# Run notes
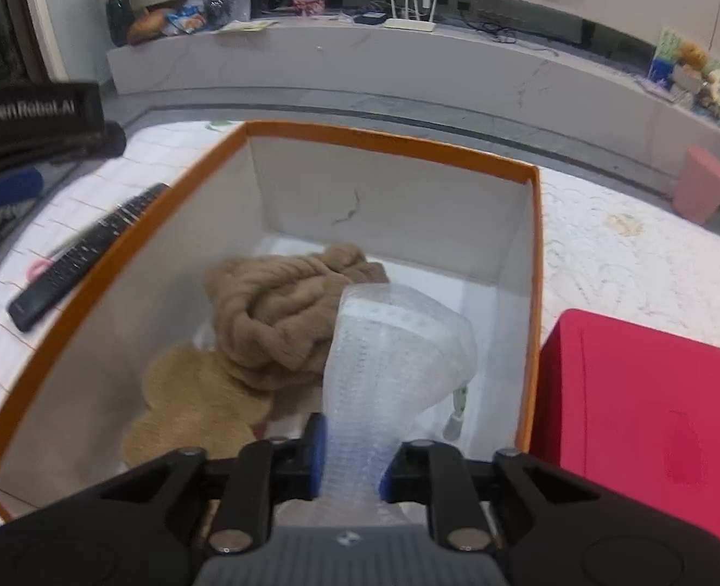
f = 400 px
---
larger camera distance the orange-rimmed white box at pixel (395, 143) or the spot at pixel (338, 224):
spot at pixel (338, 224)
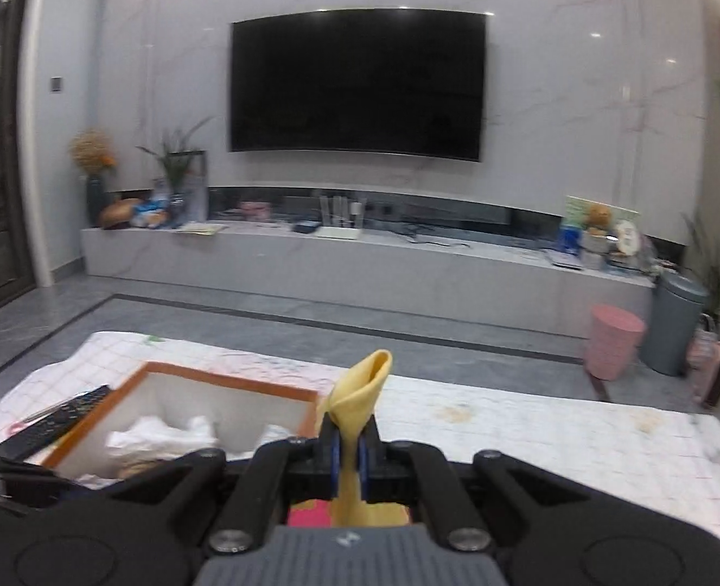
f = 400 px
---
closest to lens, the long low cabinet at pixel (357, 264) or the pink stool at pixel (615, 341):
pink stool
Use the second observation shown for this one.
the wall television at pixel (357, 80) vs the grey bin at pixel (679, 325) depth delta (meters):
0.319
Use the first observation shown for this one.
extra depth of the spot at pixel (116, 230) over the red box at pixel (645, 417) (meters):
0.218
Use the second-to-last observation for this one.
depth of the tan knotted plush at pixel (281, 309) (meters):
0.211
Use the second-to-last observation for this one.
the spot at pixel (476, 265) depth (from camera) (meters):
0.303
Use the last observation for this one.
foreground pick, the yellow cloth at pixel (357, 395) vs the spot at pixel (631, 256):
yellow cloth at pixel (357, 395)
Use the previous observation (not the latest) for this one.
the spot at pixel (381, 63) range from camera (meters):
1.387
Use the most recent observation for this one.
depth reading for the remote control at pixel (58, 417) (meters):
0.429
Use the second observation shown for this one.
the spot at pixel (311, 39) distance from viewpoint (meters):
1.537
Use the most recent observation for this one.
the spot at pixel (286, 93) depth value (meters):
1.656
